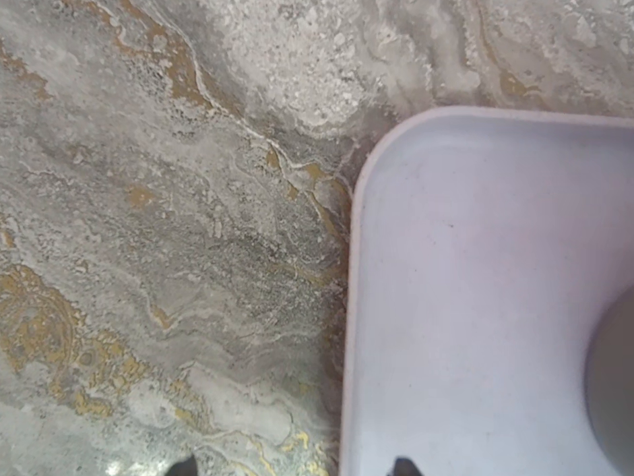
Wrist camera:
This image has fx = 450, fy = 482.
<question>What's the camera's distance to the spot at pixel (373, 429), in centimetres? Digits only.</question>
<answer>15.6</answer>
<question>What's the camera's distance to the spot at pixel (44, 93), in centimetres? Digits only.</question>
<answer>15.0</answer>
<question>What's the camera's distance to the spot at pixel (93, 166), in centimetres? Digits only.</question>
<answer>15.1</answer>
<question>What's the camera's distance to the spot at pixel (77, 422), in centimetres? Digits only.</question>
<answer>14.9</answer>
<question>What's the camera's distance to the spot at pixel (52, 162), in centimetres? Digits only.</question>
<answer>15.0</answer>
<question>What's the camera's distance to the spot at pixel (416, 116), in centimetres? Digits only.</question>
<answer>14.8</answer>
